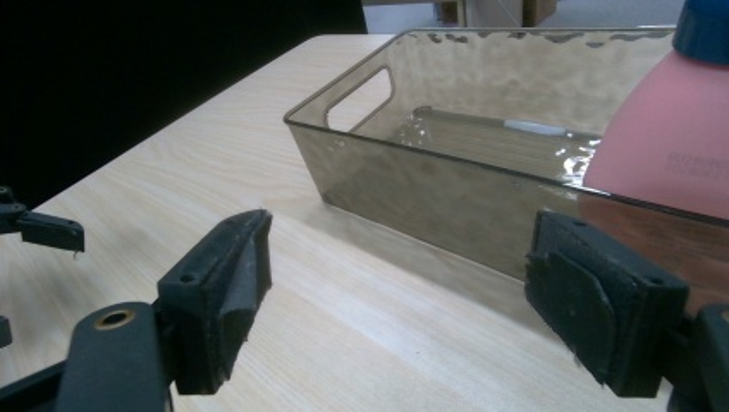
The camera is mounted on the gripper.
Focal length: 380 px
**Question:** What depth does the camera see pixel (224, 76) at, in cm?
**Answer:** 109.1

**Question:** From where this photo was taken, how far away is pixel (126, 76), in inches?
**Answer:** 34.0

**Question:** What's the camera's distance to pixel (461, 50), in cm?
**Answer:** 30.4

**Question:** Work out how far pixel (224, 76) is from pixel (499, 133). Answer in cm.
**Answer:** 99.4

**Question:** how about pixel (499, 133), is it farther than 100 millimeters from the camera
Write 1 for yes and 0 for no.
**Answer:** 1

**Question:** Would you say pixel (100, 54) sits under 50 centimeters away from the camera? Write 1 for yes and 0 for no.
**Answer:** 0

